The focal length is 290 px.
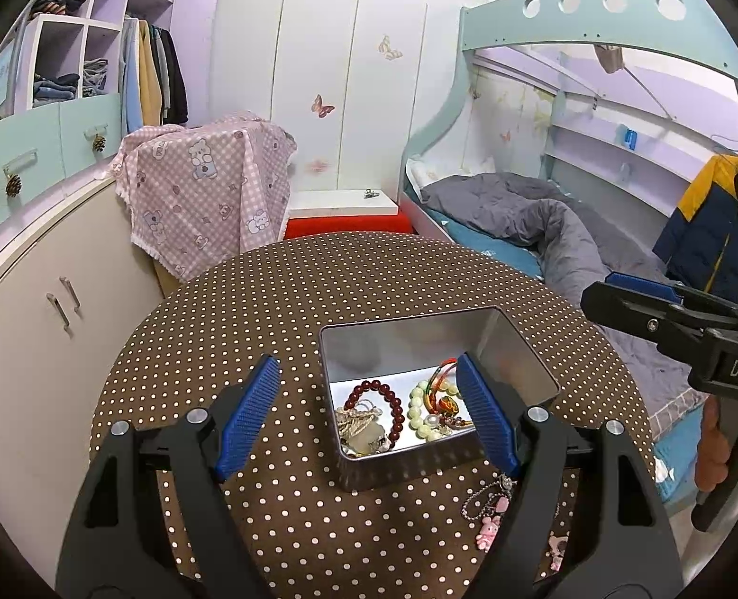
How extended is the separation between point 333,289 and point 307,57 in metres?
1.44

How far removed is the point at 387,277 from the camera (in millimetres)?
355

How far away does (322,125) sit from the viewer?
4.377ft

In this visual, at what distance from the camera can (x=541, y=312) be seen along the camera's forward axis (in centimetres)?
32.5

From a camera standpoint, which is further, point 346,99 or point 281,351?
point 346,99

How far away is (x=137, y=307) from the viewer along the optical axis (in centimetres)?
76.8

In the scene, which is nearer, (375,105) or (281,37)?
(281,37)

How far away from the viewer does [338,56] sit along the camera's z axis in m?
1.11

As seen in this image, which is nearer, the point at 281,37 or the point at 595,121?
the point at 281,37

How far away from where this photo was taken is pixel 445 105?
1369 mm

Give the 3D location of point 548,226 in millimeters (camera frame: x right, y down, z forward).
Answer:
(685, -268, 943)

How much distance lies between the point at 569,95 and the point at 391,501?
2384 millimetres

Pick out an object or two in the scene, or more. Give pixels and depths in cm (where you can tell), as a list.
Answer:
- dark red bead bracelet (390, 406)
- metal tin (522, 362): 18.9 cm
- pale green bead bracelet (416, 411)
- brown polka-dot tablecloth (281, 291): 31.5 cm

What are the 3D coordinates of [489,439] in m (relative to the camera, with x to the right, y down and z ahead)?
(0.037, 0.044, 0.078)

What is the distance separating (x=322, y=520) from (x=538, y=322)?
11.95 inches

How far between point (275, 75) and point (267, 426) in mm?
1566

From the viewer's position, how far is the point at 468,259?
16.12 inches

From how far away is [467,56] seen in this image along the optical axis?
1.17 meters
